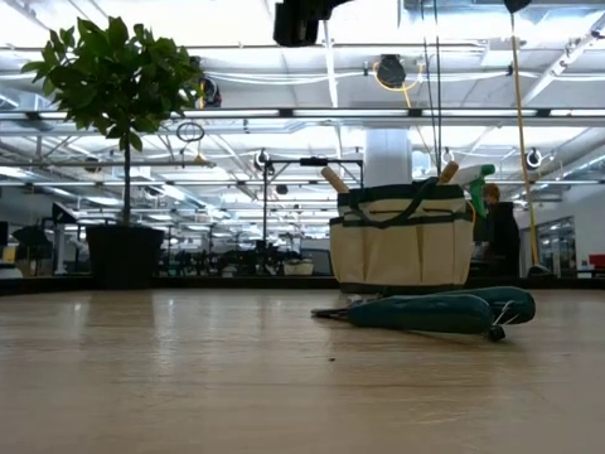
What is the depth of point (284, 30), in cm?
35.5
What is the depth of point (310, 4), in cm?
34.0
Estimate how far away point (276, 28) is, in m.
0.356
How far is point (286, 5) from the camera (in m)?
0.344
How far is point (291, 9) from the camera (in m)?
0.344
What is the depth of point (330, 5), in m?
0.376
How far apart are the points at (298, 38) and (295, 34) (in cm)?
0.6
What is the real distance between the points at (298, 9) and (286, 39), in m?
0.026
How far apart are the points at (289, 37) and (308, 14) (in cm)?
2.5
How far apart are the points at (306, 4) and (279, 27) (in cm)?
3.2
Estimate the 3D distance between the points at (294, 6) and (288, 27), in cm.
1.7
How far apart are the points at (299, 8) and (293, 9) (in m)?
0.010
